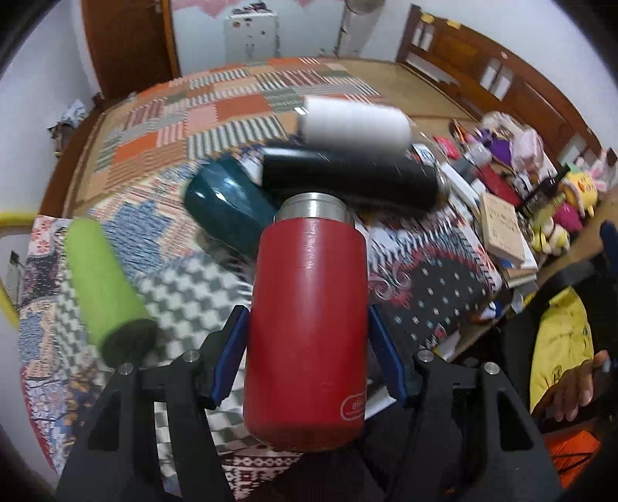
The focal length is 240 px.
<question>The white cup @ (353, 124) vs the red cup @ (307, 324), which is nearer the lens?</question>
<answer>the red cup</answer>
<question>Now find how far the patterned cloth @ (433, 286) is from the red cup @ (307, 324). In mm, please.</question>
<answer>around 188 mm</answer>
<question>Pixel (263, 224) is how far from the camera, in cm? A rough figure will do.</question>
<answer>around 19 cm</answer>
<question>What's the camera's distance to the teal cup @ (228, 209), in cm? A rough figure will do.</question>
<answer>around 18 cm</answer>
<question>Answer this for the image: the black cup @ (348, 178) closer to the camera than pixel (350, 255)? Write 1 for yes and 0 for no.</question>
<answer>0</answer>
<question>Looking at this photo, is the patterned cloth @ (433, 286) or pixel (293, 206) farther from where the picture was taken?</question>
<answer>the patterned cloth @ (433, 286)</answer>
